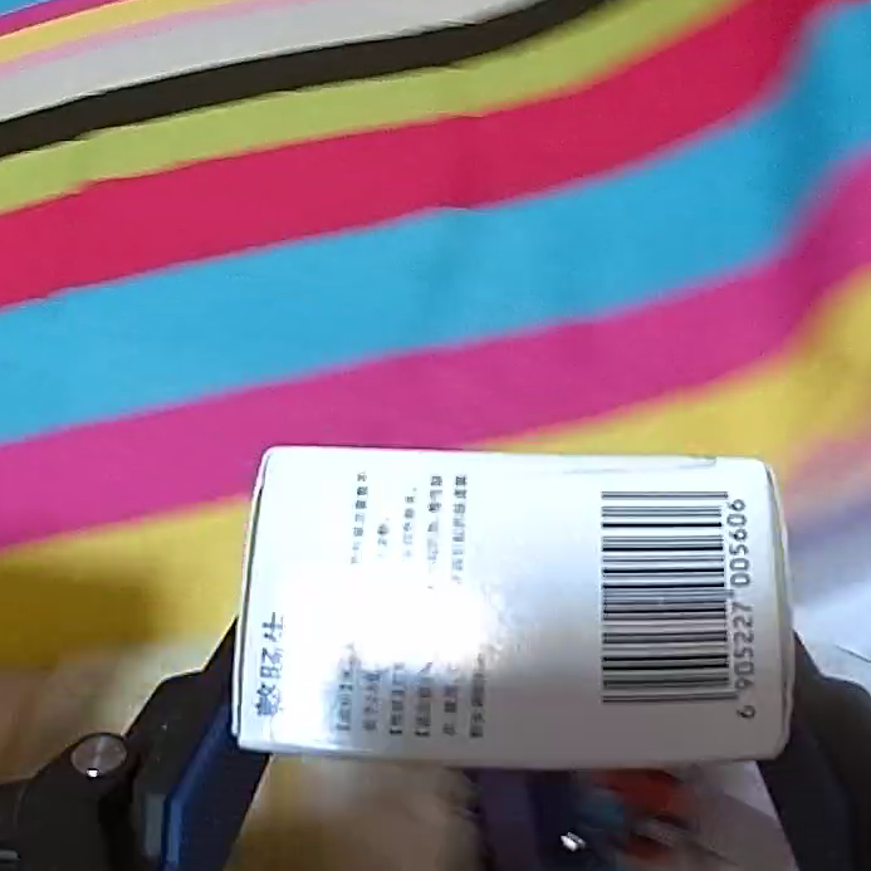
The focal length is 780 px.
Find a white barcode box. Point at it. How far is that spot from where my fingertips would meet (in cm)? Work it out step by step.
Where the fingertips would meet: pixel (521, 613), depth ≈ 12.9 cm
White barcode box: pixel (436, 606), depth ≈ 8.9 cm
Forward = object depth − fingertip depth = 8.9 − 12.9 = -4.0 cm
Right of the fingertips ≈ -1.0 cm
Down from the fingertips ≈ -1.2 cm
Total distance = √(forward² + right² + down²) = √((-4.0)² + (-1.0)² + (-1.2)²) = 4.3 cm
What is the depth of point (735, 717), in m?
0.08
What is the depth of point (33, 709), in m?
0.15
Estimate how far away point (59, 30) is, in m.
0.39
